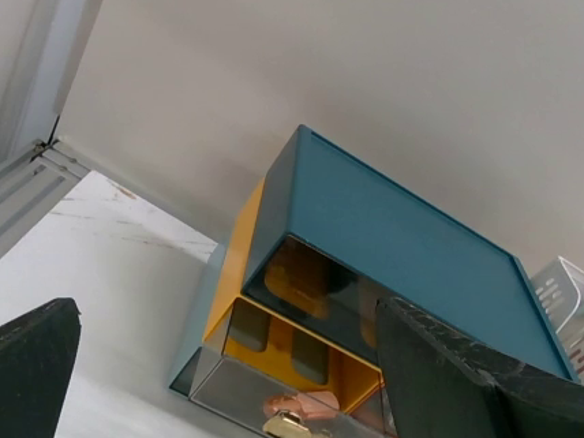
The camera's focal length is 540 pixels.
Find the real distance, not the image one, between the point at [311, 266] and the point at [390, 369]. (in centimeters)
=> About 31.1 cm.
i need the depth for the point at [431, 0]
(in centimeters)
=> About 62.6 cm.
Which is at less depth: the point at [109, 268] or the point at [390, 369]?
=> The point at [390, 369].
The point at [410, 298] vs the point at [118, 169]: is the first one farther from the camera? Reply YES or NO.
=> NO.
camera to the point at [68, 227] distance pls
(in centimeters)
=> About 62.1 cm.
Compute the norm of the vector from the point at [431, 0] to the point at [410, 298]. (in centimeters)
=> About 36.0 cm.
